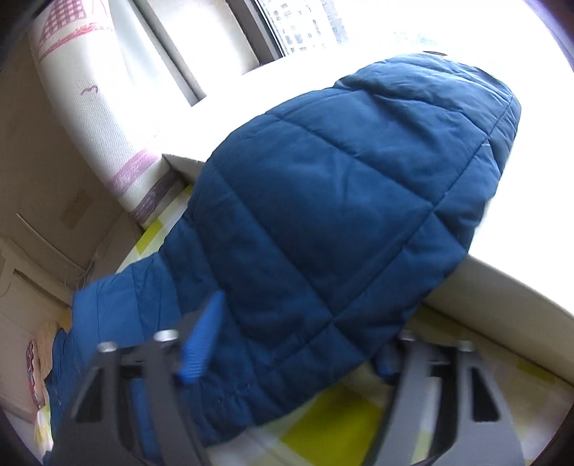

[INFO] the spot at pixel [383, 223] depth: 8.3 centimeters
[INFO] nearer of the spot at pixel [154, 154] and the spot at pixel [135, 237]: The spot at pixel [154, 154]
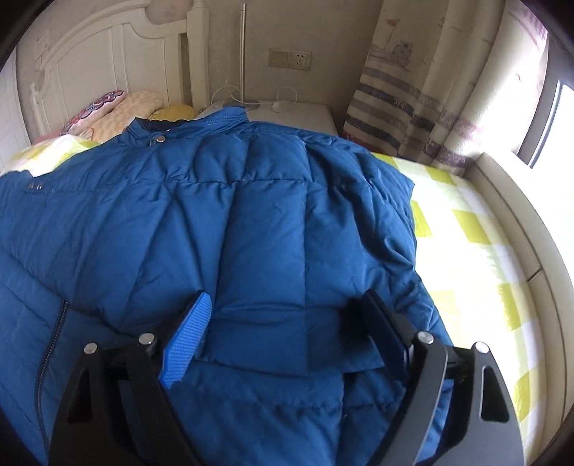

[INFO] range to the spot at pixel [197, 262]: 12.1 centimeters
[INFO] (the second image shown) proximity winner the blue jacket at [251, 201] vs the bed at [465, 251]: The blue jacket
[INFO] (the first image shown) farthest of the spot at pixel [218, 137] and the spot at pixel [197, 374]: The spot at pixel [218, 137]
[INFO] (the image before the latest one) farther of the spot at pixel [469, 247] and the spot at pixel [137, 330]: The spot at pixel [137, 330]
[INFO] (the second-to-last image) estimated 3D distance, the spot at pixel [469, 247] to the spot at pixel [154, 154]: 34.5 centimeters
